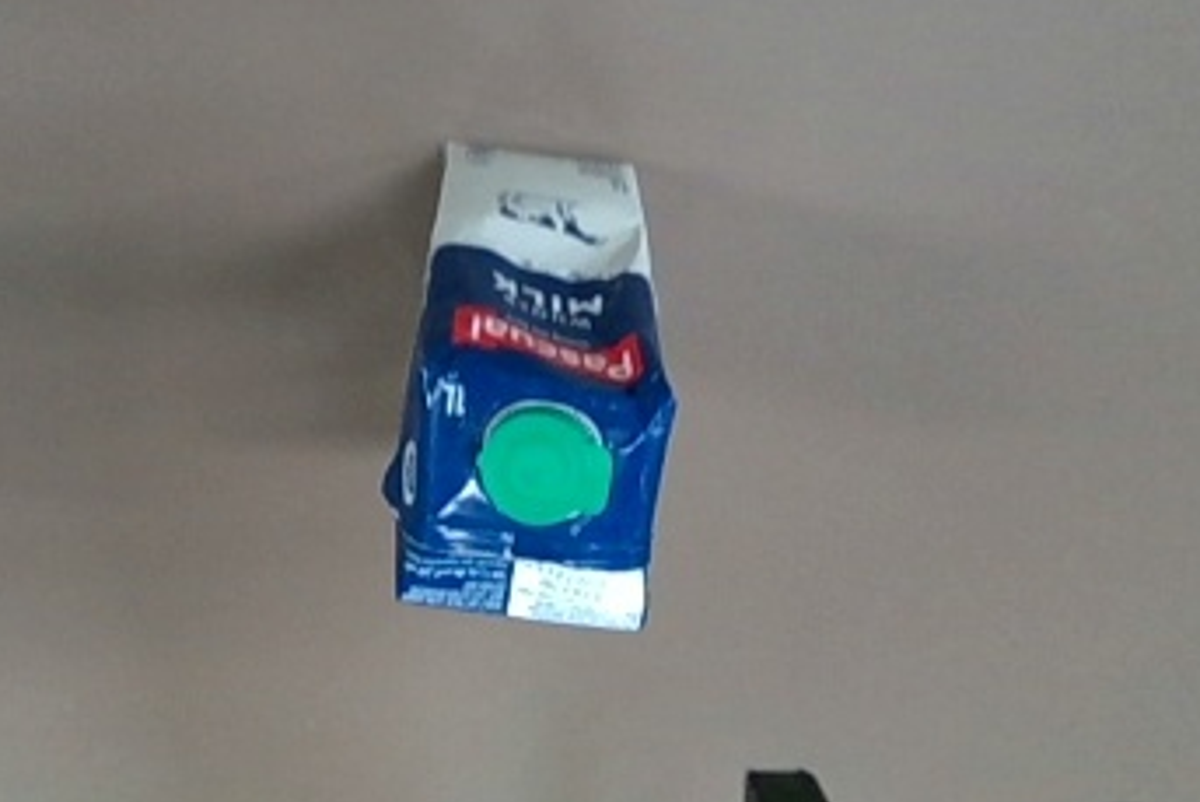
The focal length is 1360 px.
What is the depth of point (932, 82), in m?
0.521
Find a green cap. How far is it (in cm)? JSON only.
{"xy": [547, 464], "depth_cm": 35.7}
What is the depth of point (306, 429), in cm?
58.2
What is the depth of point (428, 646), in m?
0.622
